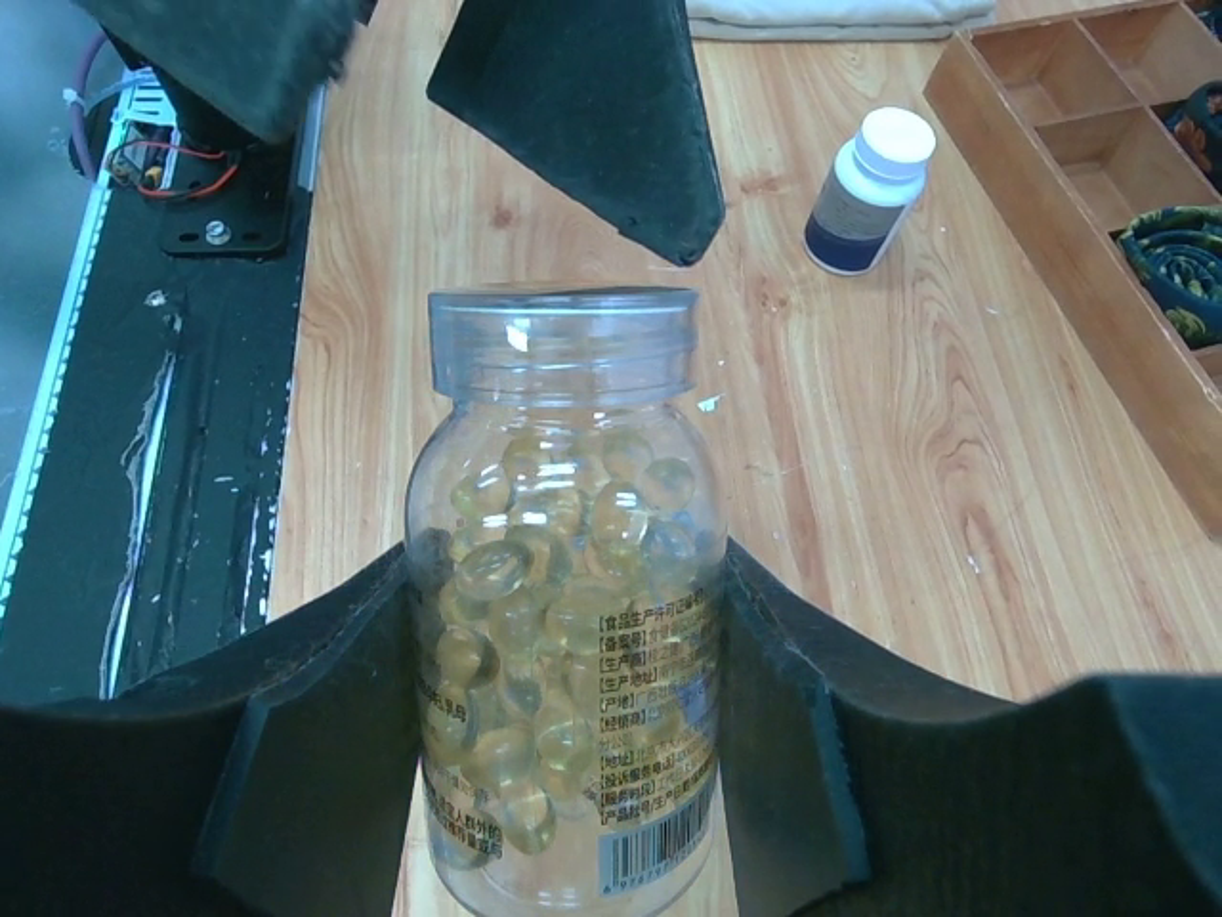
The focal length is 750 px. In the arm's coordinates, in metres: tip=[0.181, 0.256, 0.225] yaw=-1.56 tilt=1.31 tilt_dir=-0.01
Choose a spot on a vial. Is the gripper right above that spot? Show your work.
Vial: at (875, 180)
Going straight down, the gripper lands at: (573, 551)
Gap right in the picture ≈ 0.161 m
Gap up in the picture ≈ 0.252 m
Picture right, in the arm's axes = (cos(yaw), sin(yaw)) = (cos(-1.56), sin(-1.56)) = (0.011, -1.000)
Picture up, in the arm's axes = (-sin(yaw), cos(yaw)) = (1.000, 0.011)
Move = gap right · picture right + gap up · picture up = 0.161 · (0.011, -1.000) + 0.252 · (1.000, 0.011) = (0.254, -0.158) m
New position = tip + move = (0.181, 0.256) + (0.254, -0.158) = (0.435, 0.098) m
Length of the move = √(0.254² + (-0.158)²) = 0.299 m
Lined up (within 0.02 m)? 0.299 ≥ 0.02, so no
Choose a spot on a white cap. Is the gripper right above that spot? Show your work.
White cap: at (898, 142)
Going straight down, the gripper lands at: (573, 551)
Gap right in the picture ≈ 0.168 m
Gap up in the picture ≈ 0.262 m
Picture right, in the arm's axes = (cos(yaw), sin(yaw)) = (cos(-1.56), sin(-1.56)) = (0.011, -1.000)
Picture up, in the arm's axes = (-sin(yaw), cos(yaw)) = (1.000, 0.011)
Move = gap right · picture right + gap up · picture up = 0.168 · (0.011, -1.000) + 0.262 · (1.000, 0.011) = (0.264, -0.165) m
New position = tip + move = (0.181, 0.256) + (0.264, -0.165) = (0.445, 0.091) m
Length of the move = √(0.264² + (-0.165)²) = 0.311 m
Lined up (within 0.02 m)? 0.311 ≥ 0.02, so no
